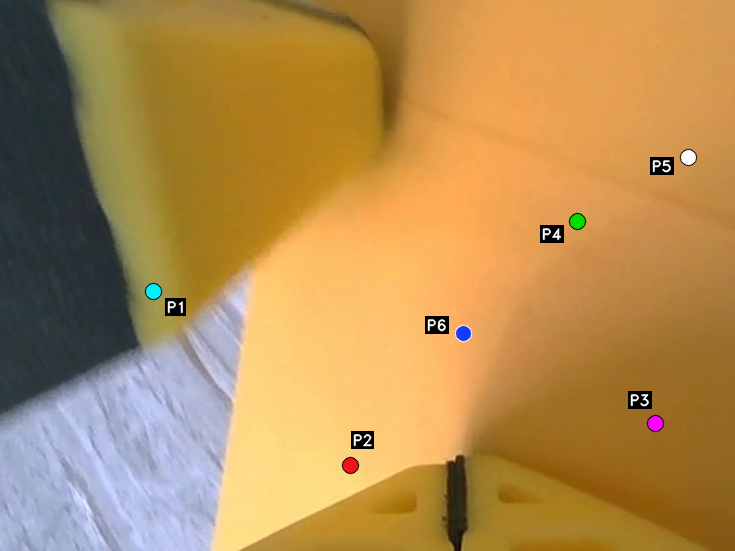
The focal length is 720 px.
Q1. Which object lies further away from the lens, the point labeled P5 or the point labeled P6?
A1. point labeled P6

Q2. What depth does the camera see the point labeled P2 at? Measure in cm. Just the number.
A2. 11.1

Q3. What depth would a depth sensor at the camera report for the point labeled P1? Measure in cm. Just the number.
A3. 7.4

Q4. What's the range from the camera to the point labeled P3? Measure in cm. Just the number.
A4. 7.9

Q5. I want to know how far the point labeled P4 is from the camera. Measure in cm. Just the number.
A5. 8.0

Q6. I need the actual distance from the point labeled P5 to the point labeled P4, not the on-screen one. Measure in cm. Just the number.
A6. 1.4

